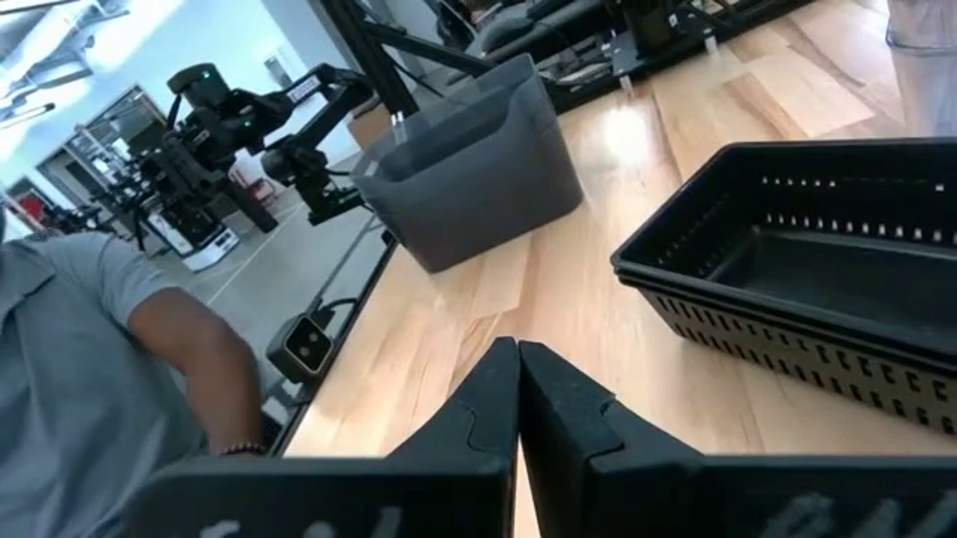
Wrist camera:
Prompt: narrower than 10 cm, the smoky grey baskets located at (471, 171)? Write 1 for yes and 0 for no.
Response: 0

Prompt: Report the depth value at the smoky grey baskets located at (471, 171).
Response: 0.428 m.

